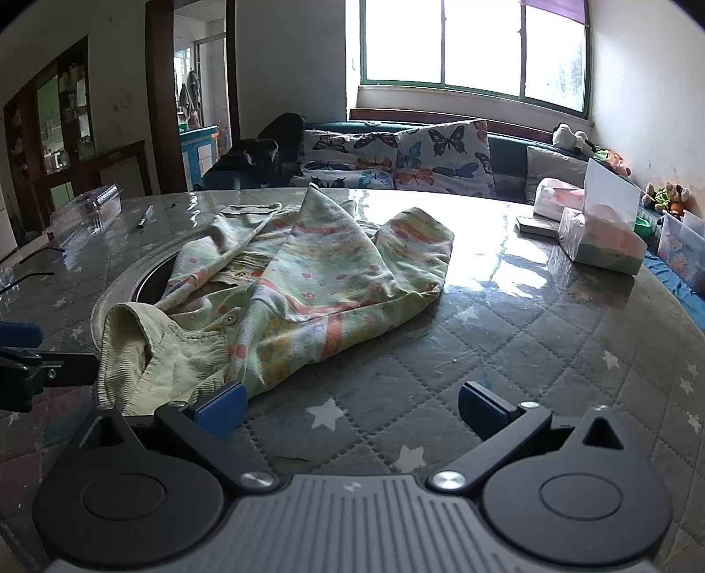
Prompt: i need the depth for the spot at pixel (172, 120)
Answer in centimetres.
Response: The depth is 215.5 centimetres.

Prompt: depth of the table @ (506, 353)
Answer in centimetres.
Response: 23.8 centimetres or so.

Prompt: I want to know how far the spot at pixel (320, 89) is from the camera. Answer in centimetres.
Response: Somewhere near 181.6 centimetres.

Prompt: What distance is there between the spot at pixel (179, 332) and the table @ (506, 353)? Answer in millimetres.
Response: roughly 257 millimetres

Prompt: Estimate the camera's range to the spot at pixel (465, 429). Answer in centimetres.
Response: Approximately 18.3 centimetres.

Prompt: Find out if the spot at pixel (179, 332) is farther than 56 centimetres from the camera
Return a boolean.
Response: false

